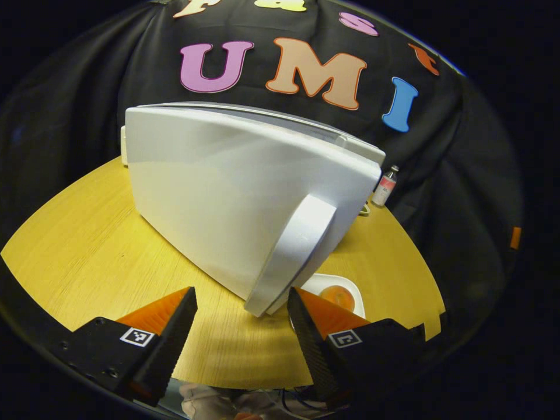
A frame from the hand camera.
**Calculate the distance from point (167, 244) to point (320, 332). Report lengths in centimetres.**
~29.8 centimetres

**Find how much deeper point (259, 86) is than point (254, 161) in this image. Report lengths in centimetres.**
~40.5 centimetres

**Camera distance of point (320, 332), in centimetres?**
~8.2 centimetres

**I'd like the distance from the camera to point (376, 112). Report lengths in centimetres.**
~55.6 centimetres

**Let me know whether point (167, 244) is farther from the camera than 20 centimetres.**
yes

